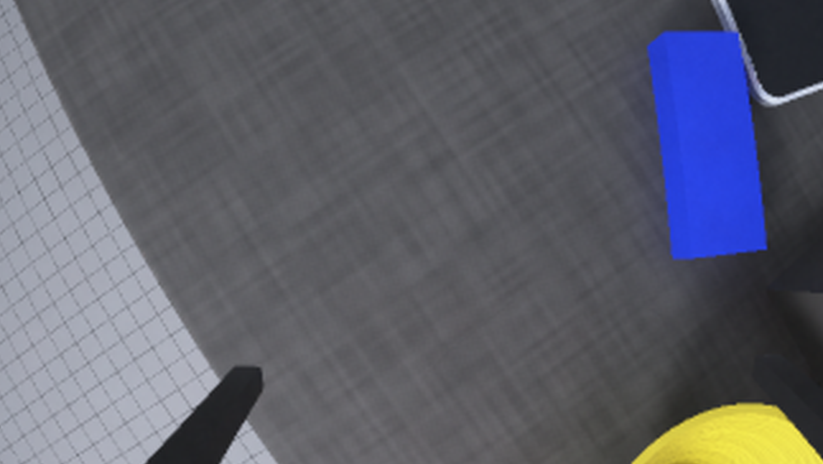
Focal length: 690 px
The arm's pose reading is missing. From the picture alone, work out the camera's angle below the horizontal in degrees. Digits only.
88
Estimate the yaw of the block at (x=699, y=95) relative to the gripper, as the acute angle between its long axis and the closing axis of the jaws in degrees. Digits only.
86
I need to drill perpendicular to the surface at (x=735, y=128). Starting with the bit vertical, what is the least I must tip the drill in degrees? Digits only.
0
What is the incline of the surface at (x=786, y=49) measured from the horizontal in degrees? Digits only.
0
